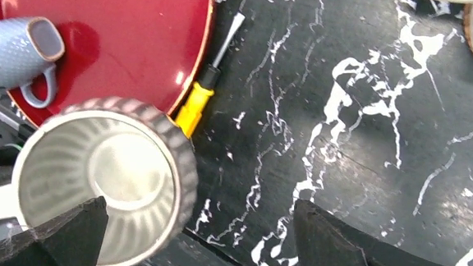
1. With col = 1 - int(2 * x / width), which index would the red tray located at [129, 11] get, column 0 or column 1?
column 1
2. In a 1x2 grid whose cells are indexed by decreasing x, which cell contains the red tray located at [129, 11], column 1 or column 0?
column 1
